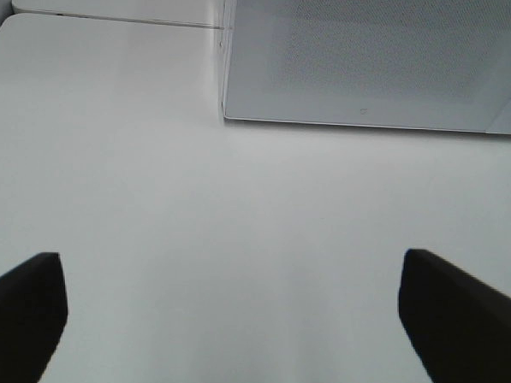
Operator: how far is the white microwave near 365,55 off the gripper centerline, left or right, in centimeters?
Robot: right 14.6cm
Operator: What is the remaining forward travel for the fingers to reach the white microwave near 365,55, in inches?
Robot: 14.6in
